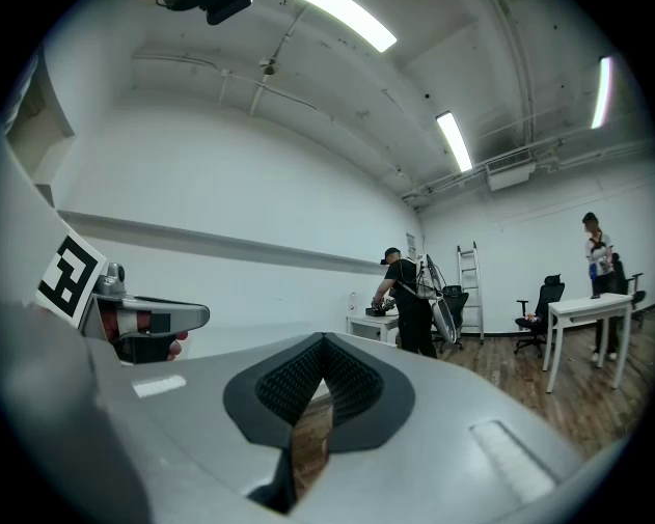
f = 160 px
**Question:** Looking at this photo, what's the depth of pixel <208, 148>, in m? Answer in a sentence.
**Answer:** From where the picture was taken, pixel <208, 148> is about 1.08 m away.

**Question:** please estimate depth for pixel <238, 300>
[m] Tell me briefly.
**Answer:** The camera is separated from pixel <238, 300> by 1.20 m.

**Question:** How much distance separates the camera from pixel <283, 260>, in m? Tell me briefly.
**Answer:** From the lens, pixel <283, 260> is about 1.51 m away.

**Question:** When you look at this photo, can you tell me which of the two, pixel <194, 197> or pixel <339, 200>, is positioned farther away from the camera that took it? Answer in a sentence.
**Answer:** Of pixel <194, 197> and pixel <339, 200>, the more remote from the camera is pixel <339, 200>.

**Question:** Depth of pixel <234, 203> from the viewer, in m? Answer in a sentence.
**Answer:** From the look of it, pixel <234, 203> is 1.19 m from the camera.

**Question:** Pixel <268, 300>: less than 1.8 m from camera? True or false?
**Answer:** true

